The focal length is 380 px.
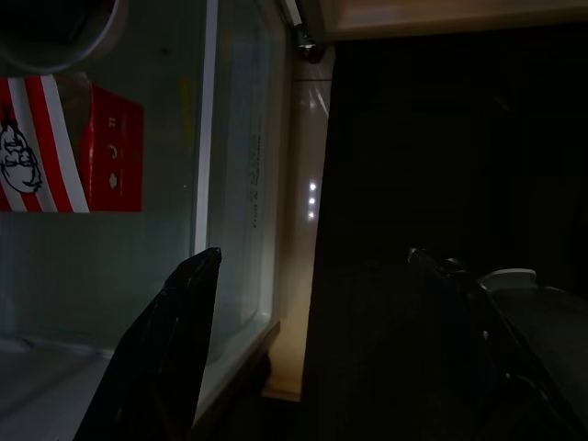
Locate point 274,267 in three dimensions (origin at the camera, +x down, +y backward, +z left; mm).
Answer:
(71, -561, 38)

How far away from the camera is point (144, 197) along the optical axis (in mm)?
363

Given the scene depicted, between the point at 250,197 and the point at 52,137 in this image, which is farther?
the point at 250,197

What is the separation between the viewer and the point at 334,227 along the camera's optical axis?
60.4 cm

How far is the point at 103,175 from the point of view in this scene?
295 mm

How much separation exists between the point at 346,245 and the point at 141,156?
359 mm

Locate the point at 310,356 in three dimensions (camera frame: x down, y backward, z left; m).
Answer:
(0.227, -0.616, -0.018)

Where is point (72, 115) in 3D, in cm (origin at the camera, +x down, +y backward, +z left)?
(-7.8, -26.9, 16.8)

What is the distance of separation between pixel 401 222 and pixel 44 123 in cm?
47.9

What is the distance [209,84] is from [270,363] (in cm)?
47.7

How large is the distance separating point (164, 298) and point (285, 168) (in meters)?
0.515

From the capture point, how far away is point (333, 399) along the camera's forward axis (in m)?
0.610

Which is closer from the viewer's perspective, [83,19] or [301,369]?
[83,19]

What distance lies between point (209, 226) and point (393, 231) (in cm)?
33.8

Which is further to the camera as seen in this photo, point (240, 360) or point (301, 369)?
point (301, 369)

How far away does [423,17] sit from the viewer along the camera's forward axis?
474 mm

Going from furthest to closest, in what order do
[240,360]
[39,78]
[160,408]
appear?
1. [240,360]
2. [39,78]
3. [160,408]

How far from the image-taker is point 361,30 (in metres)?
0.511

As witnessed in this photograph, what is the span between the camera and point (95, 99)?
0.935 feet

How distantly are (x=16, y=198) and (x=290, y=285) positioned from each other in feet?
1.337

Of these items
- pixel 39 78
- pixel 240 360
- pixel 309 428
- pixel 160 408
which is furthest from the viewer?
pixel 309 428

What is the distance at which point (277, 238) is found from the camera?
558 millimetres

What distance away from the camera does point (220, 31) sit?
0.328 meters
